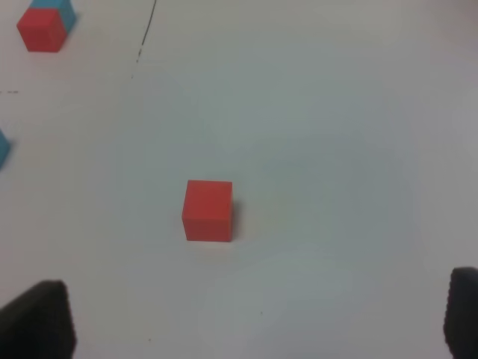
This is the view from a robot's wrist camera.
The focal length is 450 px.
- Tell me whether the loose red matte cube at (207, 209) sits left of the fingers. Reply YES or NO.
= YES
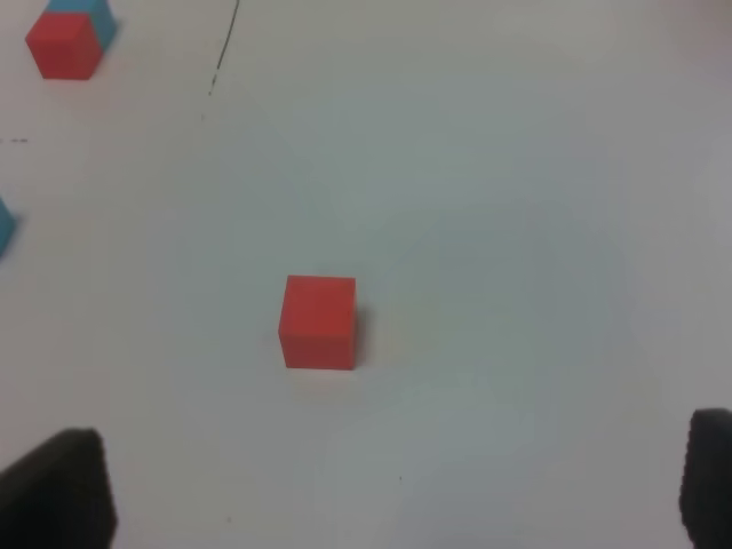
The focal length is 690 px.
- Tell me whether the scattered cyan-blue cube at (4, 222) sits left of the fingers. Reply YES or NO.
= YES
